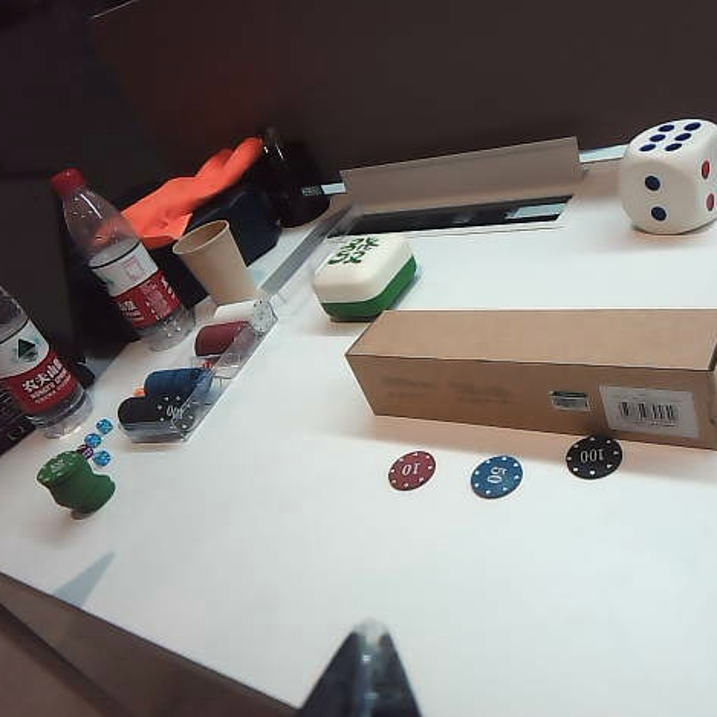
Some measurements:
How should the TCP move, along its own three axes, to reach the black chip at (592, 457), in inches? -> 4.4 inches to the right; 8.9 inches down; 12.5 inches forward
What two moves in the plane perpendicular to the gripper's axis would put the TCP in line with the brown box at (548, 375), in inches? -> 3.2 inches to the right; 7.0 inches down
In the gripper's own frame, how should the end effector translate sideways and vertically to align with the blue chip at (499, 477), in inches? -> 1.9 inches to the right; 9.8 inches down
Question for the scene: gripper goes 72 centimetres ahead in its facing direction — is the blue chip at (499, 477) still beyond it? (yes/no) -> no
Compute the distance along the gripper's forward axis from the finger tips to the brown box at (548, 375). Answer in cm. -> 34.7 centimetres
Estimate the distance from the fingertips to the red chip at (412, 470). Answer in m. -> 0.445 metres
